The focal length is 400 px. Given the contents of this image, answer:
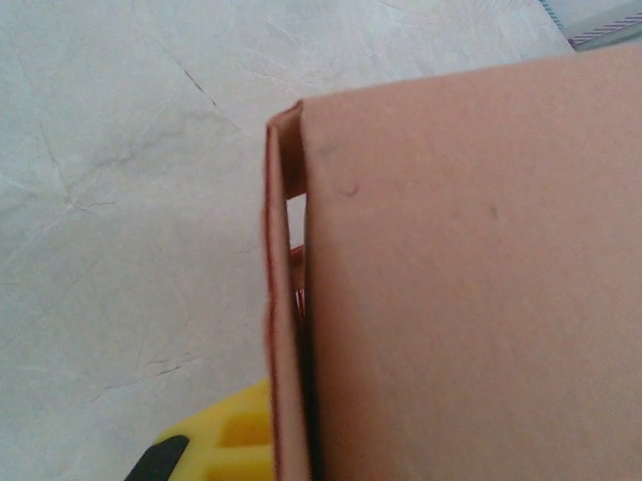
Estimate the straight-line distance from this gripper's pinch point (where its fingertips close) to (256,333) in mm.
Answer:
90

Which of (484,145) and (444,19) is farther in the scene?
(444,19)

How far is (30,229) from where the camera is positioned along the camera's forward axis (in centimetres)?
12.1

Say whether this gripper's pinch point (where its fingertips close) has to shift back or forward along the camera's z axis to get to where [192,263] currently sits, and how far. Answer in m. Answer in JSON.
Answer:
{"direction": "forward", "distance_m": 0.065}

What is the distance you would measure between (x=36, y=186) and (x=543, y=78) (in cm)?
14.0

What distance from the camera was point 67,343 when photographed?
12.7cm

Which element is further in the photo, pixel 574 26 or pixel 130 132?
pixel 574 26

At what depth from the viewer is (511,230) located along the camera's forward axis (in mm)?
55

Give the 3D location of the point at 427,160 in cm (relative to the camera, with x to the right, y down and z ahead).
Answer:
(1.7, -1.2, 6.0)

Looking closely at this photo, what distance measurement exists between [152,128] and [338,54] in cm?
12.2

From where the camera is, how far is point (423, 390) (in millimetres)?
48

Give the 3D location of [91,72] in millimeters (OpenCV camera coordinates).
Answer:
(-77, -59, 135)

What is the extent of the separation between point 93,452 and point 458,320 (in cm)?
13.8

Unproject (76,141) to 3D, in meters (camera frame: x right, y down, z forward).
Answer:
(-0.080, -0.034, 0.131)

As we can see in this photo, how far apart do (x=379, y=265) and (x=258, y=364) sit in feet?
0.457

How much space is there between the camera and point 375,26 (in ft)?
0.808

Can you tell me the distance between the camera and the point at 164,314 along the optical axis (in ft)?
0.491

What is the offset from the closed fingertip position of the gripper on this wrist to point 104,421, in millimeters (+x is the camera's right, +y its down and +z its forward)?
(-73, 27, 41)

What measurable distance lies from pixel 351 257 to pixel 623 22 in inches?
28.68

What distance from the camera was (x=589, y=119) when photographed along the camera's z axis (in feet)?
0.209

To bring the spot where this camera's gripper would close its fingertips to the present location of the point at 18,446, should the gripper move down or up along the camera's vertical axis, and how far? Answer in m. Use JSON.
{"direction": "down", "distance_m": 0.027}

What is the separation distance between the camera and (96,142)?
0.135m

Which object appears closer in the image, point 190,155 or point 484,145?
point 484,145

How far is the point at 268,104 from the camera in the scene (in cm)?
18.7

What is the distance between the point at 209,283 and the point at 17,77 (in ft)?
0.306

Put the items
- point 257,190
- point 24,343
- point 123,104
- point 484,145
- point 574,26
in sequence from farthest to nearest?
1. point 574,26
2. point 257,190
3. point 123,104
4. point 24,343
5. point 484,145

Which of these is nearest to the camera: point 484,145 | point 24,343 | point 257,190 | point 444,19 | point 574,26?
point 484,145
